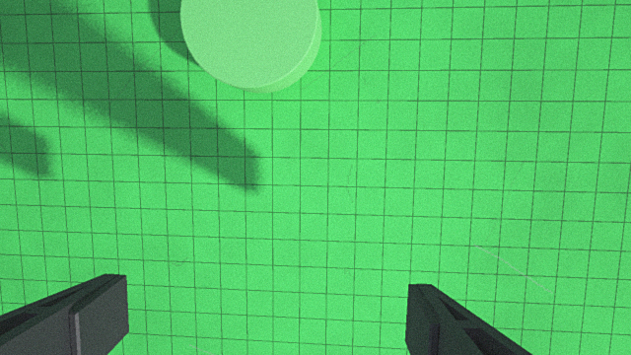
Q1. If you measured from the camera, would the surface at (487,259) or the cylinder @ (252,40) be closer?
[1] the cylinder @ (252,40)
[2] the surface at (487,259)
A1. [1]

Q2. Distance of the surface at (303,75) from camera < 10 cm?
[1] No
[2] Yes
A2. [1]

Q3. Depth of the surface at (235,224) from the viewer?
[1] 16.7 cm
[2] 8.2 cm
A3. [1]

Q4. Give the depth of the surface at (141,140) relative to the camera.
[1] 7.8 cm
[2] 75.9 cm
[3] 16.6 cm
[4] 35.5 cm
A4. [3]

